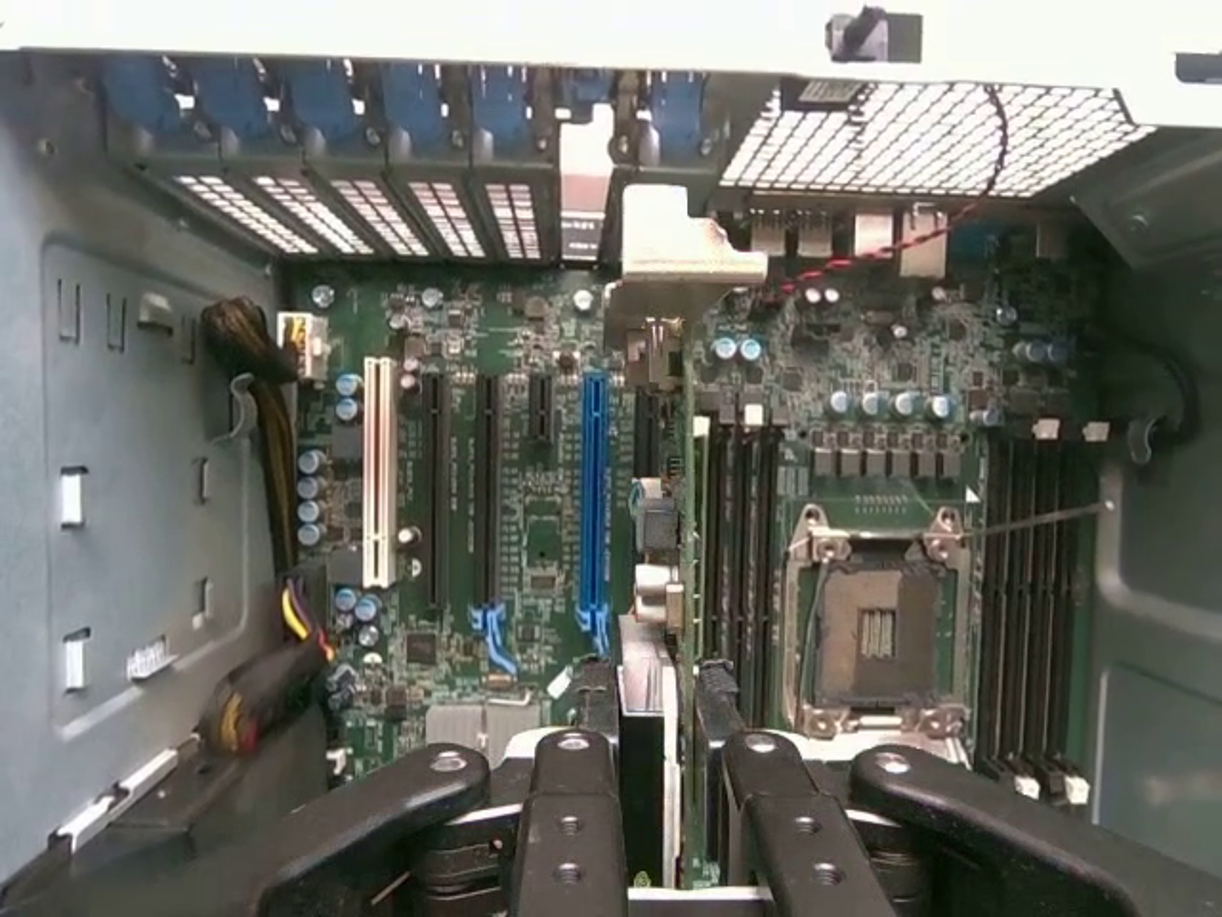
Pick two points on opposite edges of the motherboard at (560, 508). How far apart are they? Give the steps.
Real span ≈ 27.2 cm
Edge pixels: (300, 524), (989, 482)
Span in pixels = √((989 − 300)² + (524 − 482)²) = 690 px
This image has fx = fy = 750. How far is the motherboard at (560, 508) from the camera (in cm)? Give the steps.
Distance = focal length × real span / span in pixels = 750 × 27.2 / 690 = 29.6 cm
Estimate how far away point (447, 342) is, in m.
0.290
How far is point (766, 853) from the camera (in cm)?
8.0
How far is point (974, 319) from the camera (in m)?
0.301
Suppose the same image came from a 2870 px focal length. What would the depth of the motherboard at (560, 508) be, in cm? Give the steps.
Distance = focal length × real span / span in pixels = 2870 × 27.2 / 690 = 113.1 cm
